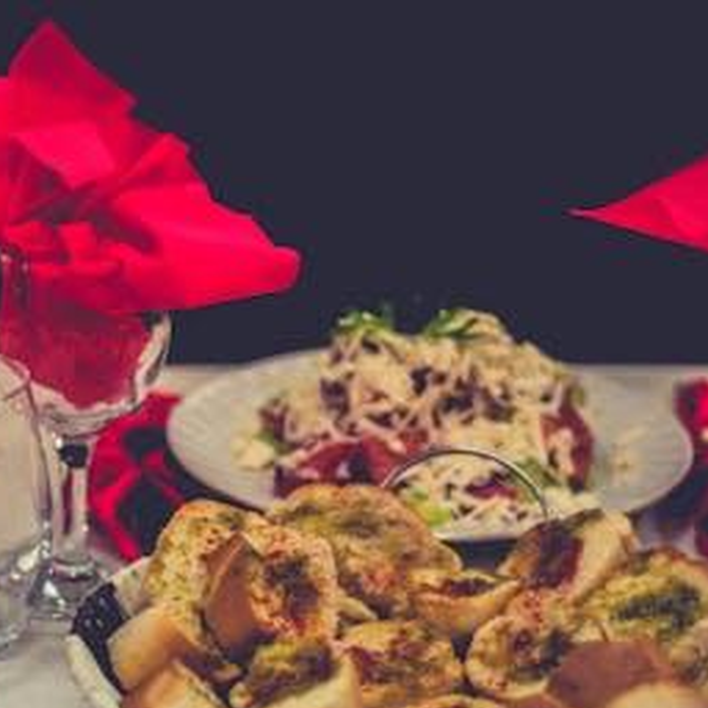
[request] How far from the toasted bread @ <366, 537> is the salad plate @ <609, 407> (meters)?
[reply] Roughly 0.41 metres.
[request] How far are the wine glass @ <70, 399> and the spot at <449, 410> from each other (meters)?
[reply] approx 0.34 metres
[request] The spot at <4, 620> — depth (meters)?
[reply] About 1.31 metres from the camera.
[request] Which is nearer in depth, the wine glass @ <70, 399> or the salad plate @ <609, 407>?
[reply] The wine glass is nearer.
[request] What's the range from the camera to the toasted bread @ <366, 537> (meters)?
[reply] The camera is 1.30 metres from the toasted bread @ <366, 537>.
